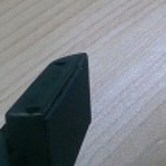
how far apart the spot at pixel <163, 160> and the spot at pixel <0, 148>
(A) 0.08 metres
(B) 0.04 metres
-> A
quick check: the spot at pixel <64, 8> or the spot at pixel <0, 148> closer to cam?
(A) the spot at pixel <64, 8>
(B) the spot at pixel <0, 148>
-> B
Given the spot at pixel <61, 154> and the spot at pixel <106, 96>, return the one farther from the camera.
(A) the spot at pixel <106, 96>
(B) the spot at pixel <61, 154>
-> A
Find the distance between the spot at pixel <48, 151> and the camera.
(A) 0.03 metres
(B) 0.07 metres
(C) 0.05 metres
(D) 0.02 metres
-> B
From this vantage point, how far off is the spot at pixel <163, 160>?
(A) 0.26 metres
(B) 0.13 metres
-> B
